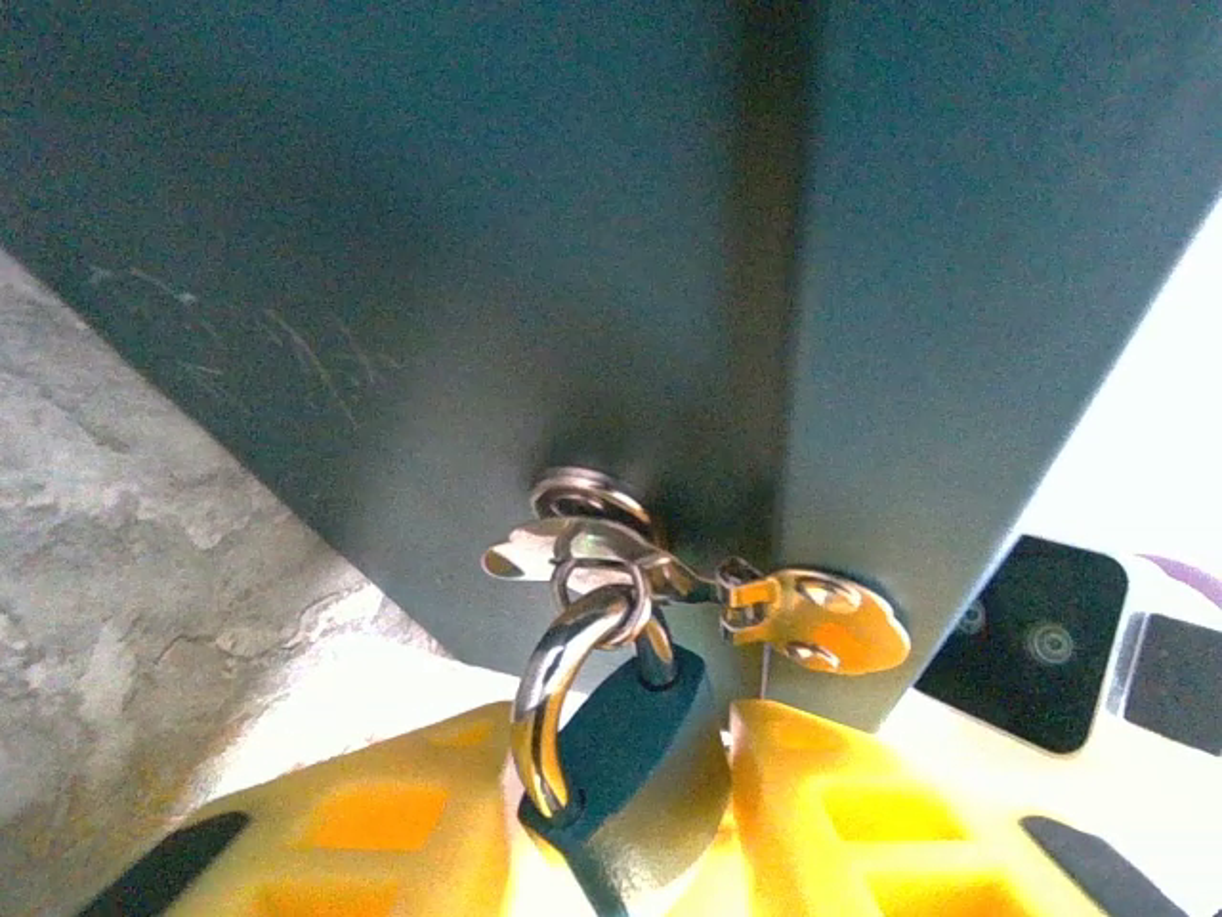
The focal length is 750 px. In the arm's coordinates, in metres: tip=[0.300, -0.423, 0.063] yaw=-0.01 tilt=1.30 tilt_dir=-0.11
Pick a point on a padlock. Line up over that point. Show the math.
Padlock: at (615, 734)
Where the gripper would land: (319, 667)
Offset right in the picture: about -0.009 m, after correcting for the viewing angle (in raw pixels, the point is right of the landing spot)
Offset up in the picture: about 0.013 m, after correcting for the viewing angle (in raw pixels, the point is below the landing spot)
Picture right, in the arm's axes = (cos(yaw), sin(yaw)) = (cos(-0.01), sin(-0.01)) = (1.000, -0.010)
Picture up, in the arm's axes = (-sin(yaw), cos(yaw)) = (0.010, 1.000)
Move = offset right * picture right + offset up * picture up = -0.009 * (1.000, -0.010) + 0.013 * (0.010, 1.000) = (-0.009, 0.013) m
New position = tip + move = (0.300, -0.423) + (-0.009, 0.013) = (0.291, -0.410) m
Distance to move = sqrt((-0.009)^2 + 0.013^2) = 0.016 m
Lined up before the move (within 0.02 m)? 0.016 < 0.02, so yes
